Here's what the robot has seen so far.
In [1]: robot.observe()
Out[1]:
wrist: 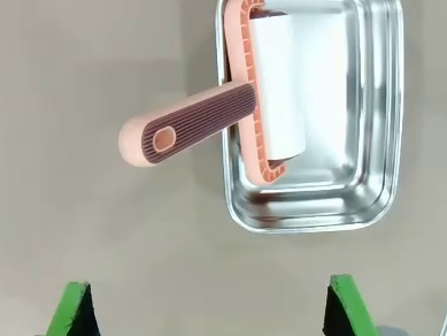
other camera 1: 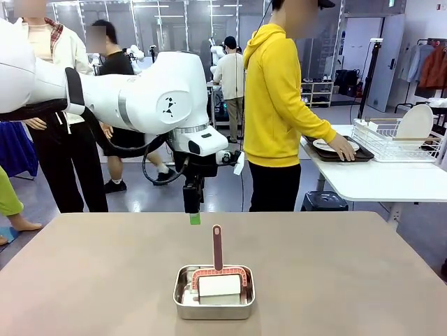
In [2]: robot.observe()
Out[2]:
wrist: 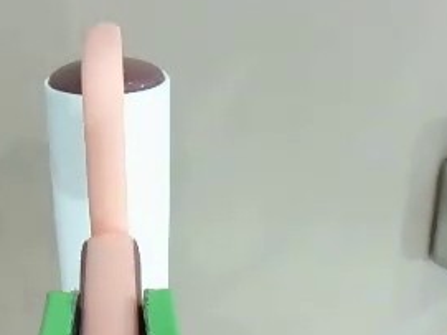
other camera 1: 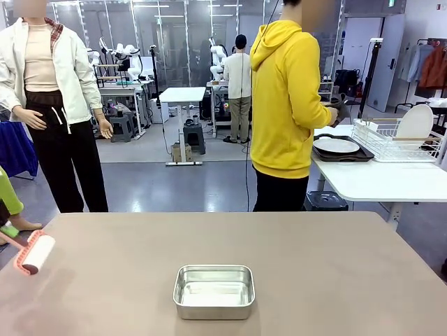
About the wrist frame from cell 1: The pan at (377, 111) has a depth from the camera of 307 mm.
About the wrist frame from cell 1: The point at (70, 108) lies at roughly 327 mm from the camera.
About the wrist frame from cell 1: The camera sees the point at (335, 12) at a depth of 304 mm.
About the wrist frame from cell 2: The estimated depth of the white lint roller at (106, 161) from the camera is 169 mm.
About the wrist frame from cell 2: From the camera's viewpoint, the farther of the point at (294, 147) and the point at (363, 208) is the point at (363, 208).
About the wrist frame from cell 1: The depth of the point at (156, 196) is 353 mm.
